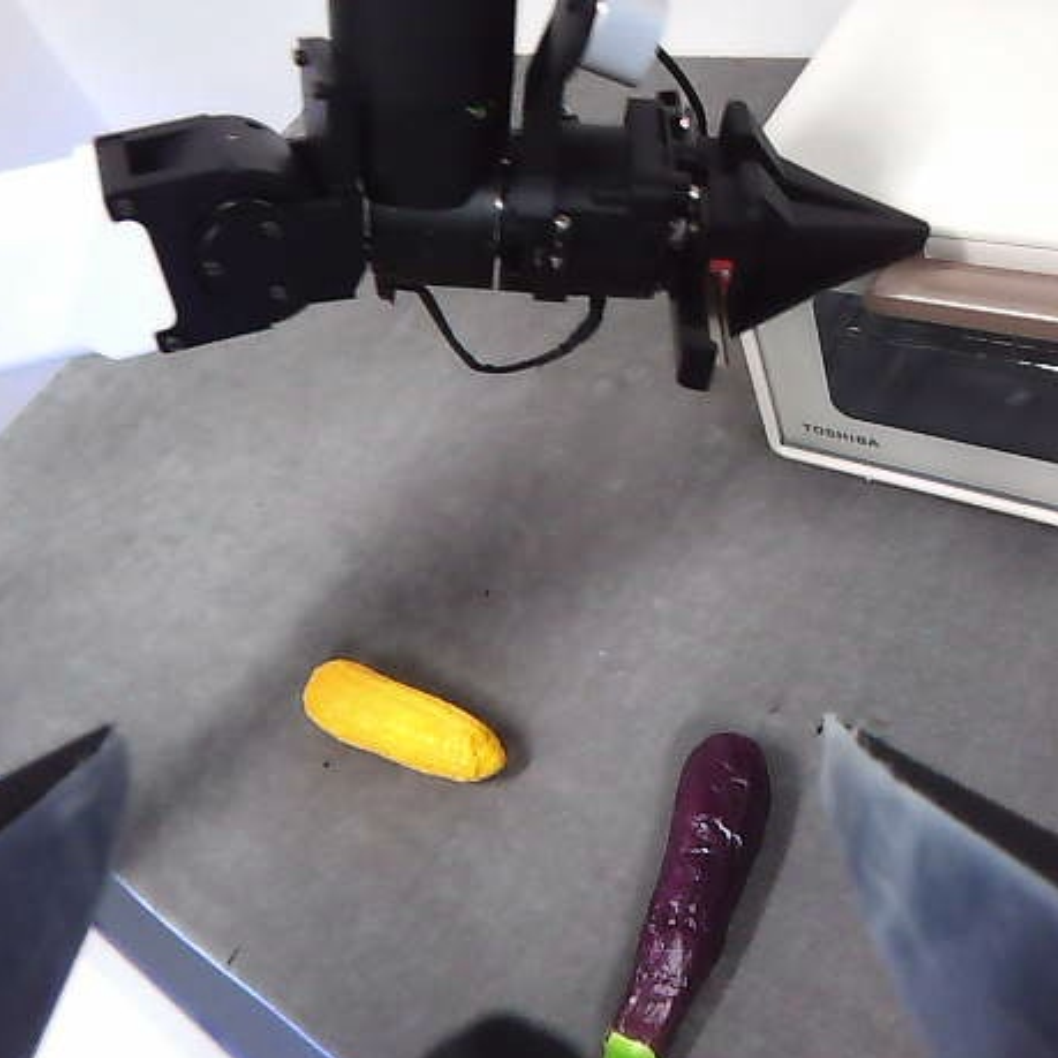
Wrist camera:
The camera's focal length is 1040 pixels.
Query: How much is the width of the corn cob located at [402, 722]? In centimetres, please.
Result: about 4.2 centimetres
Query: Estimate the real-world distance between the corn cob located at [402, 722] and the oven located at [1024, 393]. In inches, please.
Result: about 13.3 inches
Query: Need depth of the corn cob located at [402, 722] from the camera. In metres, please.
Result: about 0.559 metres
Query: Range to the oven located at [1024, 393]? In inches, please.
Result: about 17.7 inches
